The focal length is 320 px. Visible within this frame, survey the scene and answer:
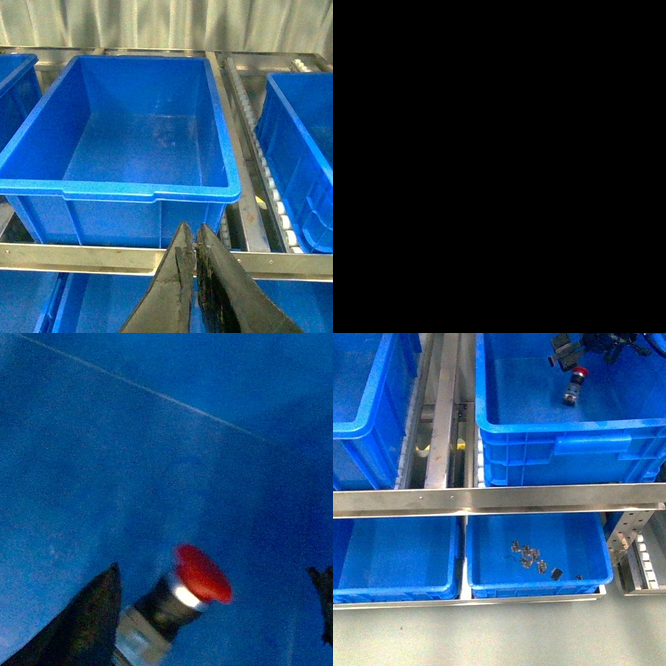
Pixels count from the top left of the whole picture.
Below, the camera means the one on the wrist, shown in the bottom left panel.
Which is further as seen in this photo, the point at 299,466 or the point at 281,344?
the point at 299,466

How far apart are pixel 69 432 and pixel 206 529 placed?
12.3cm

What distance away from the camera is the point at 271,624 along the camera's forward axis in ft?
0.730

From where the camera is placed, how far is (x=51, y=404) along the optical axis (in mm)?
247

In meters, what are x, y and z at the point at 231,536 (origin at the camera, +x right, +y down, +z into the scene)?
(0.050, 0.028, 0.244)

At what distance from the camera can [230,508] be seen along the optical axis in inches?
9.95

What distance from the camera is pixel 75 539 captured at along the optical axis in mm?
215

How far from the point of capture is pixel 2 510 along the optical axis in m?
0.212

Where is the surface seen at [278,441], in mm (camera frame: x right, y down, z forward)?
(99, -51, 278)

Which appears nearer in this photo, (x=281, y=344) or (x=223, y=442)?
(x=281, y=344)

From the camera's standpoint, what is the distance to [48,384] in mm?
252

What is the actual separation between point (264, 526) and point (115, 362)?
0.176 metres

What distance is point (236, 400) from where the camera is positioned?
0.252 meters

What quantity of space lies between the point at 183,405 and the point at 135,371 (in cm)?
4.8

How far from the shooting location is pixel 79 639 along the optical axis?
0.075 meters

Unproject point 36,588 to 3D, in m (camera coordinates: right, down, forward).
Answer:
(-0.079, 0.054, 0.201)

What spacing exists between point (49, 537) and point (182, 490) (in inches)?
3.89

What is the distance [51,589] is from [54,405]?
0.133 meters

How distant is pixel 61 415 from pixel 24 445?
35 millimetres

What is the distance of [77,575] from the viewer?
8.18 inches
